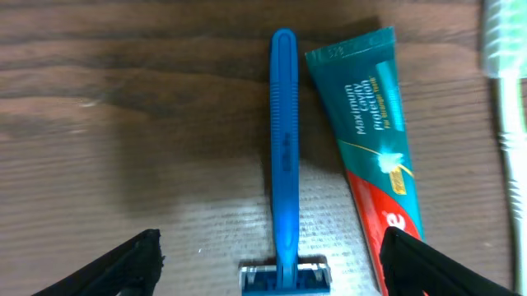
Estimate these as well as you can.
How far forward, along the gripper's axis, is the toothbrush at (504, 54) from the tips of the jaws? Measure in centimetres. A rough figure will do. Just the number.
4
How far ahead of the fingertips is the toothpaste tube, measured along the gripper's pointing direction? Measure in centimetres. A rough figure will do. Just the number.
3
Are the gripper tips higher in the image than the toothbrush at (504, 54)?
no
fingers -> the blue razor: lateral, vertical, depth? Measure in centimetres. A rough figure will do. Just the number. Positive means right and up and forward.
(1, -3, 1)
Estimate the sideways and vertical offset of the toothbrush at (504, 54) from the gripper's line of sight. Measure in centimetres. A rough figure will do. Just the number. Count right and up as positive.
(9, 6)
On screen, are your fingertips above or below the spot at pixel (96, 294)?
above
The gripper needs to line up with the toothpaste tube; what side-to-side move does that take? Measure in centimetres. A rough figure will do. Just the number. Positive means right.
3
